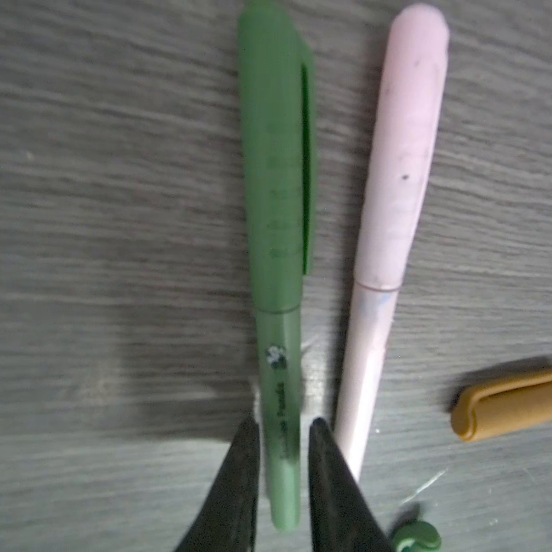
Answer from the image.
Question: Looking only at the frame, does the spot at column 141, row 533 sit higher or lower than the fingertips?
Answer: In the frame, the spot at column 141, row 533 appears lower than the fingertips.

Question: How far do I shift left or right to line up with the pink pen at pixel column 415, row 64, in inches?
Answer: Close to 1.1 in to the right.

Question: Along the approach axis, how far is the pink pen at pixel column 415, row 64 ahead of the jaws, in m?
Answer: 0.014 m from the fingertips.

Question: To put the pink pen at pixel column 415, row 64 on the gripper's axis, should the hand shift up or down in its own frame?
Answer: Go up.

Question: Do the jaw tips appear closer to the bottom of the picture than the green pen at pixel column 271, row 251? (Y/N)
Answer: Y.

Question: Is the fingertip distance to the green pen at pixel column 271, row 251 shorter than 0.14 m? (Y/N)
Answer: Y

